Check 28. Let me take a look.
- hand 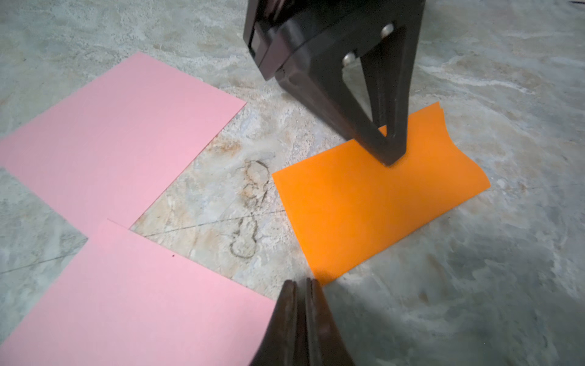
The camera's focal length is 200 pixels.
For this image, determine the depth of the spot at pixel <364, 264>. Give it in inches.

4.1 inches

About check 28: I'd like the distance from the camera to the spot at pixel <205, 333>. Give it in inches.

3.5 inches

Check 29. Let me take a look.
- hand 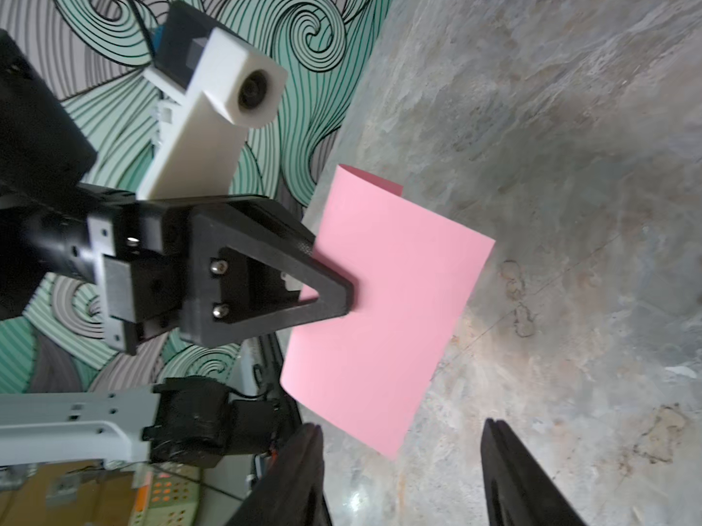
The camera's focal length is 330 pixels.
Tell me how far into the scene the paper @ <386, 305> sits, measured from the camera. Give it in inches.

6.0 inches

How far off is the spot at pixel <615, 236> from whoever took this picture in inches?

6.6 inches

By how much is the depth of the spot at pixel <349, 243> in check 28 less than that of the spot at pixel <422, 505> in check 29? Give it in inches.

5.1 inches

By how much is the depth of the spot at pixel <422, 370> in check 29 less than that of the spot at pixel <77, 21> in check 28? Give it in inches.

2.3 inches

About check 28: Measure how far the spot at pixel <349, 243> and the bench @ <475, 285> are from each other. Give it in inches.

2.5 inches

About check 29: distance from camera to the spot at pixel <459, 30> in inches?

14.4 inches

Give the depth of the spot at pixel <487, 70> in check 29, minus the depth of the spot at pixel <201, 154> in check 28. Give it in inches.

6.5 inches

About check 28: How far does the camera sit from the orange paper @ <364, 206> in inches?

4.5 inches

